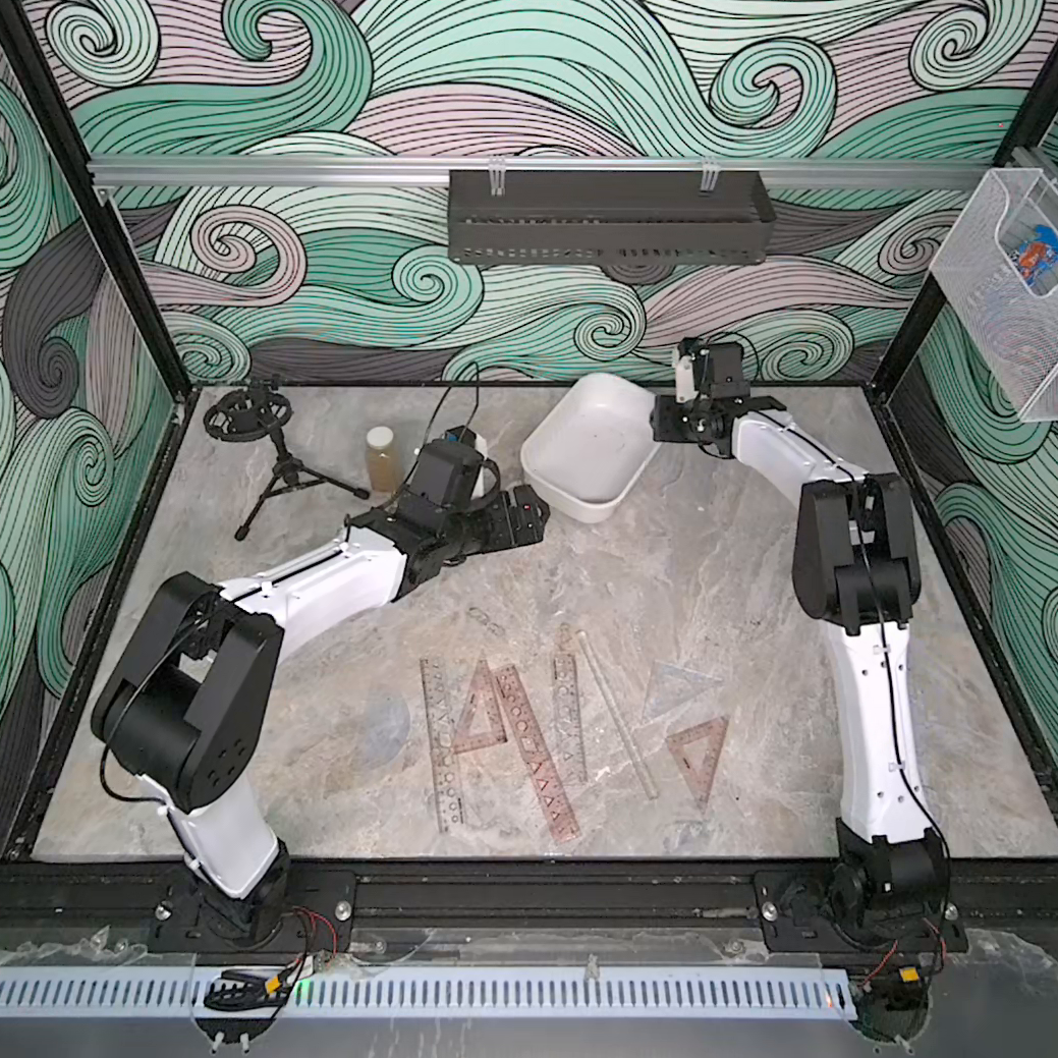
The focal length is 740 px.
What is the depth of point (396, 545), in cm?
65.5
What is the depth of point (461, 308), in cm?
116.7
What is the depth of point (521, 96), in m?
0.914
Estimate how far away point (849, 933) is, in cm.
70.2
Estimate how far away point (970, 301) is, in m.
0.917
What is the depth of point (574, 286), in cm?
113.4
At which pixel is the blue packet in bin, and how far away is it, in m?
(1045, 246), 0.850 m
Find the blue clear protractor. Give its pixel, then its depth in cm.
(386, 720), 88.3 cm
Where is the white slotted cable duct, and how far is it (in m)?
(788, 992), 0.712 m
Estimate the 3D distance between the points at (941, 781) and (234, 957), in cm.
77.5
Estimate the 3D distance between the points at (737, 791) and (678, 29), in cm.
87.1
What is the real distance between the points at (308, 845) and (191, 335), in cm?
79.4
